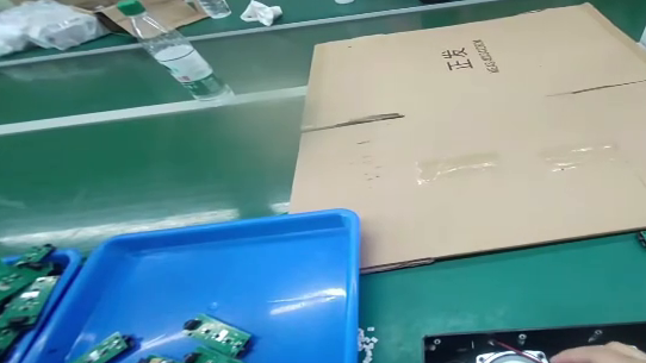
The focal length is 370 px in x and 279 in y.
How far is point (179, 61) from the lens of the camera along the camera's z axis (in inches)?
29.75

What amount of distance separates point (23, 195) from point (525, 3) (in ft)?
4.149

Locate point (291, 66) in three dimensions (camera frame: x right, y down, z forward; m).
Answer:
(-0.083, -0.540, 1.483)

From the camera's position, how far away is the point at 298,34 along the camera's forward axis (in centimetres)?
109.4

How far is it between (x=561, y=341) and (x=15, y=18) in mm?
1638

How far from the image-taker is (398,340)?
1.177ft

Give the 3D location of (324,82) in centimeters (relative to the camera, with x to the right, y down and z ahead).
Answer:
(1.6, -24.4, 75.4)

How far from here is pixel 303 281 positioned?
17.03 inches

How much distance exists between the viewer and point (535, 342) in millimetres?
310

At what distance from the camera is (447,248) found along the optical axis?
39.6 cm

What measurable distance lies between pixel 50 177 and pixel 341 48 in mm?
595

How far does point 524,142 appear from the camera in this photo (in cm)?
47.5

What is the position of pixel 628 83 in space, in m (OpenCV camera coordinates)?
(0.479, -0.215, 0.488)

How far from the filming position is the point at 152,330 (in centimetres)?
48.7

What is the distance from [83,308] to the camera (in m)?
0.528
